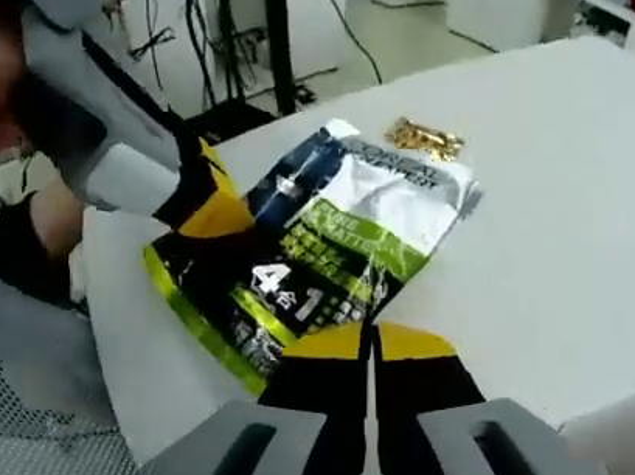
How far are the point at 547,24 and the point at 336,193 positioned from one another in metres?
2.92

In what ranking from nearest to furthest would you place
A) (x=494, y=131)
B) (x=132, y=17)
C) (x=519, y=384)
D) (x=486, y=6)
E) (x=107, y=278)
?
(x=519, y=384) → (x=107, y=278) → (x=494, y=131) → (x=132, y=17) → (x=486, y=6)

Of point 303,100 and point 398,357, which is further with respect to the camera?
point 303,100

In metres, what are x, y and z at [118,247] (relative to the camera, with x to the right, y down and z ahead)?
(-0.157, 0.015, 0.225)

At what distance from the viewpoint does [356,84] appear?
176.3 centimetres

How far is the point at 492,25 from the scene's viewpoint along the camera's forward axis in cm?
190.4

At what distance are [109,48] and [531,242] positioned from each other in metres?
0.27

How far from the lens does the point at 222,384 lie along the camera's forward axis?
0.541ft

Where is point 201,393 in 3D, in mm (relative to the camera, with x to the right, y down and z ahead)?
(-67, 89, 161)

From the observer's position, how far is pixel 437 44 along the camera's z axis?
2113mm

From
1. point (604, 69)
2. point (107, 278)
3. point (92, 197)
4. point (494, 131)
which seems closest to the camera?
point (92, 197)

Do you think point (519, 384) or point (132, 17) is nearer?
point (519, 384)

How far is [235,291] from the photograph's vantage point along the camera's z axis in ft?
0.47

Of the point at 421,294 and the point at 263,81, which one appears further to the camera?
the point at 263,81

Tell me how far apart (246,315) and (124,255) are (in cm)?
14.2

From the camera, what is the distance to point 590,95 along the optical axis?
31.8cm

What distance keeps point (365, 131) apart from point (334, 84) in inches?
66.35

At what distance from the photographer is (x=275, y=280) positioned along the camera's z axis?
148 mm

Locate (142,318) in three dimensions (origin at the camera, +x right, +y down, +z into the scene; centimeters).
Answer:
(-11.6, 5.7, 19.0)

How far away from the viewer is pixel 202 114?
1.44m

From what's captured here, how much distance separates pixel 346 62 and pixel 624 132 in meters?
1.98

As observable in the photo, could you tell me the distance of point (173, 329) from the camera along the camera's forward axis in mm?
185

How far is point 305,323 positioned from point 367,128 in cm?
20.9
